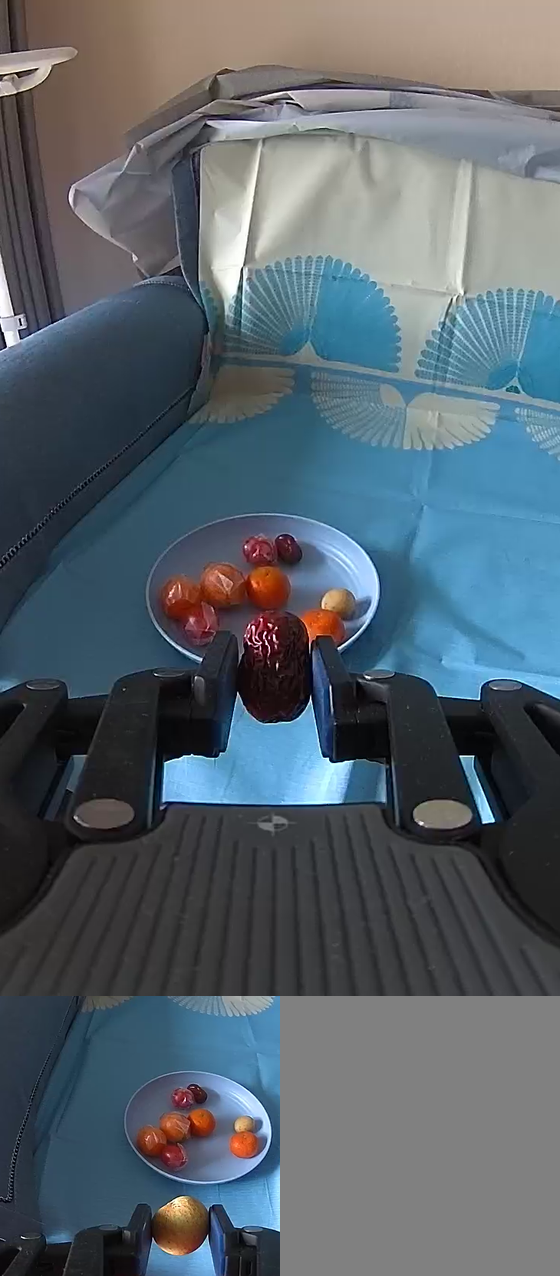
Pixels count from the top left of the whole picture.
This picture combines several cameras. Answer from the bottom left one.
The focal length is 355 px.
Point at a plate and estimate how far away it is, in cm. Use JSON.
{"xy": [145, 1114], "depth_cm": 47.1}
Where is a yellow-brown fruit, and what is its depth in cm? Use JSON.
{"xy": [180, 1226], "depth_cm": 13.1}
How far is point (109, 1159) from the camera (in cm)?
42.6
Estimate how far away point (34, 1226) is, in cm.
33.0
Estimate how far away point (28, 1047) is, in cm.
43.7
